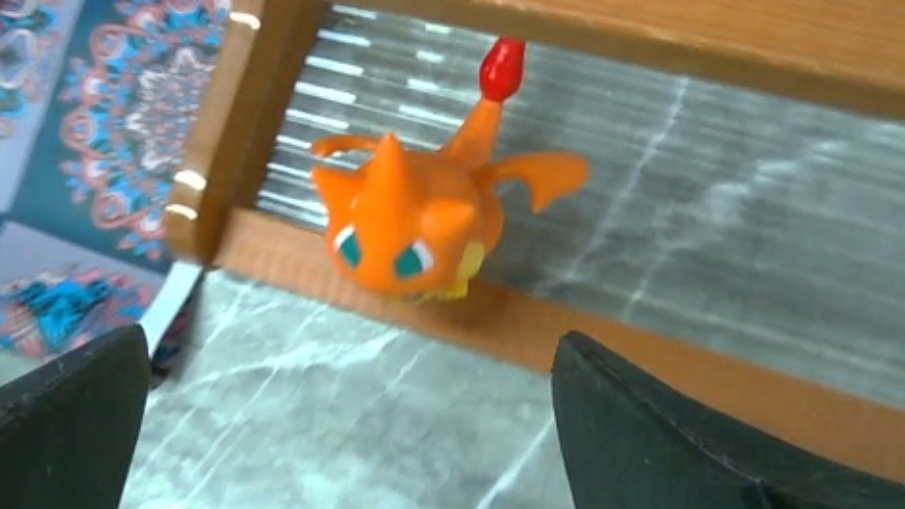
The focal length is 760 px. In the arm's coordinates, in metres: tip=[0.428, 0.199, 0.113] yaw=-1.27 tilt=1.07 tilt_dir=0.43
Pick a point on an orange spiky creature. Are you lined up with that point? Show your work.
Orange spiky creature: pixel (414, 218)
Spot straight below the gripper: (431, 367)
Gap right in the image ≈ 0.011 m (as if seen from straight overhead; perspective puts the point's pixel left of the landing spot)
Gap up in the image ≈ 0.029 m
Image right, in the arm's axes = (cos(yaw), sin(yaw)) = (cos(-1.27), sin(-1.27)) = (0.296, -0.955)
Image up, in the arm's axes = (-sin(yaw), cos(yaw)) = (0.955, 0.296)
Move = gap right × image right + gap up × image up = 0.011 × (0.296, -0.955) + 0.029 × (0.955, 0.296) = (0.031, -0.002) m
Target = tip + move = (0.428, 0.199) + (0.031, -0.002) = (0.459, 0.197) m
Distance to move = √(0.031² + (-0.002)²) = 0.031 m
Lined up (within 0.02 m)? 0.031 ≥ 0.02, so no
